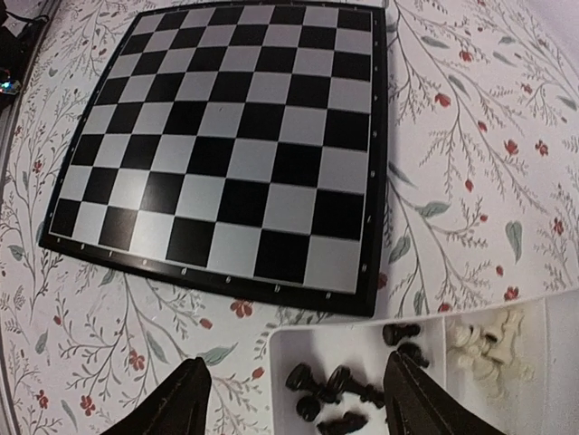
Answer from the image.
> Measure the straight-line distance from the surface at <81, 323> to the surface at <375, 267>.
233 mm
> What's the distance from my viewpoint to the surface at <394, 312>?
192 mm
> is the surface at <52, 56> more distant from the lens than the surface at <154, 263>
Yes or no?
yes
> Next, the distance between the surface at <52, 56> and the surface at <170, 209>.
355 mm
> Let me know the depth of the surface at <375, 267>.
185 mm
> Looking at this photo, what's the depth of the surface at <240, 19>?
256 mm
> How far off is the surface at <81, 323> from whoever took this picture?
204 mm
> Report the depth value at the surface at <170, 209>.
206 mm
